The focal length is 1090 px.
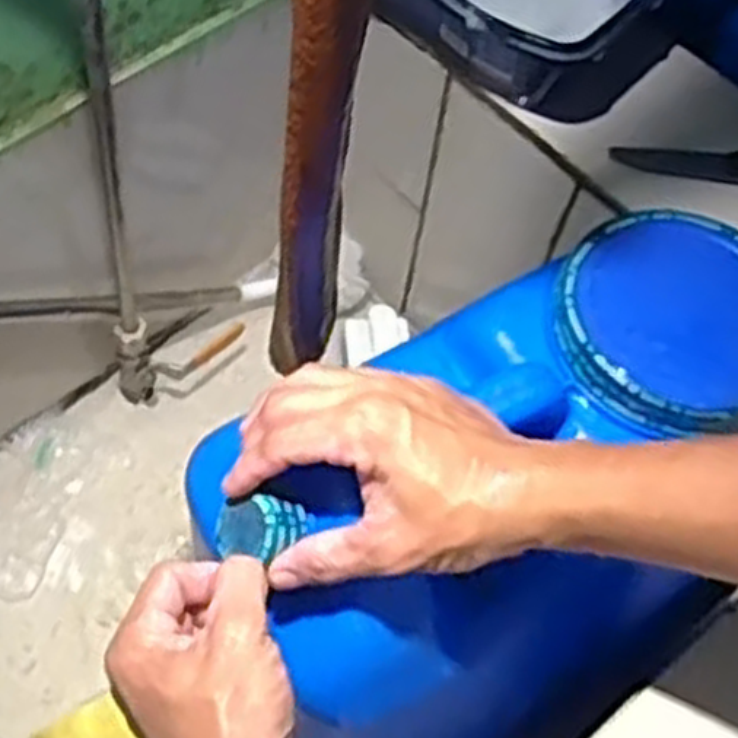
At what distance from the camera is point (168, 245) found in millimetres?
997

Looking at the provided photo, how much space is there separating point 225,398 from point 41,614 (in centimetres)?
24.0

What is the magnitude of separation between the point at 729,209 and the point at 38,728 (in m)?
0.627

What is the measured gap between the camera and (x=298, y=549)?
1.636 feet

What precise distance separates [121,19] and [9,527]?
454 millimetres

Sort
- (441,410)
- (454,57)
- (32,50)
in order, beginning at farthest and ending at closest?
(454,57) → (32,50) → (441,410)

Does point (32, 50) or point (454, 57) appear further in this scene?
point (454, 57)

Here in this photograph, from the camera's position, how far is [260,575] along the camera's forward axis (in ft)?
1.590

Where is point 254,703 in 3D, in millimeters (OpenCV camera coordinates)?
(-47, 127, 452)

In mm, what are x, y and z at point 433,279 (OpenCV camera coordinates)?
(56, -84, 997)

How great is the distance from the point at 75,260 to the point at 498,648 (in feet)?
1.561

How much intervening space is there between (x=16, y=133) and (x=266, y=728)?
0.413m

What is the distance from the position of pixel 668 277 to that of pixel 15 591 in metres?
0.579

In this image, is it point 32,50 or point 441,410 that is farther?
point 32,50

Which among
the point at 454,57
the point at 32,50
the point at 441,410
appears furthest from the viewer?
the point at 454,57

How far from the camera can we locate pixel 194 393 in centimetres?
99.5

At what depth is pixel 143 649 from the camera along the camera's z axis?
0.471 m

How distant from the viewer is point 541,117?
2.344 ft

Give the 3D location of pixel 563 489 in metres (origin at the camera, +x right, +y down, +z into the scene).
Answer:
(0.075, 0.044, 0.461)

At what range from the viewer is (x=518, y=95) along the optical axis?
71.0 centimetres

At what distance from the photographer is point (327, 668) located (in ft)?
1.745

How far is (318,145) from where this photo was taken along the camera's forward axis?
46.2 cm
